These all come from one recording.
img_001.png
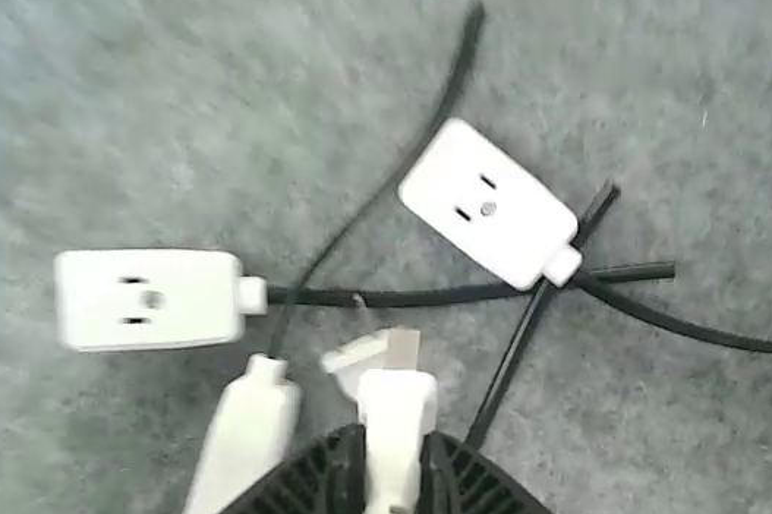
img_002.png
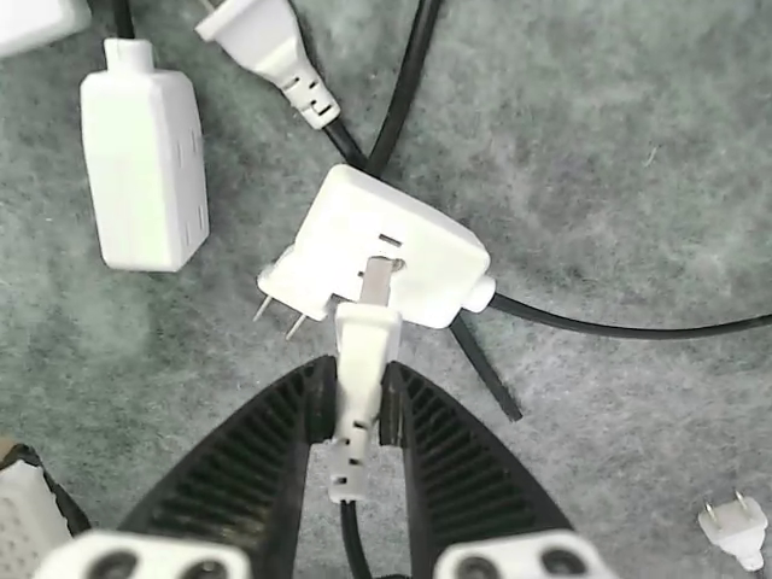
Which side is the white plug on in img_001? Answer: left
